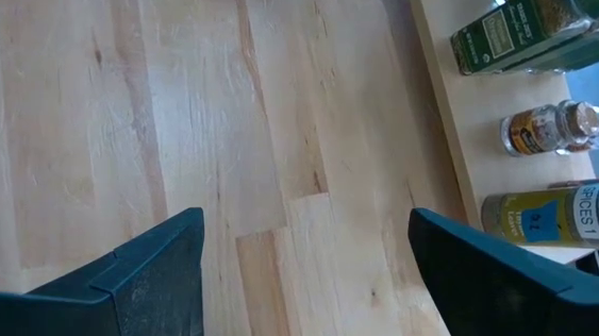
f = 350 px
- Please report the left/right offset of the spice jar located at (549, 128) from the gripper. Answer in a sentence.
- I need to move sideways to line up with the spice jar located at (549, 128), and the move is 22.2 centimeters right.
- Along the gripper's pointing direction, would the spice jar located at (549, 128) lie beyond a 40 centimeters advance?
- No.
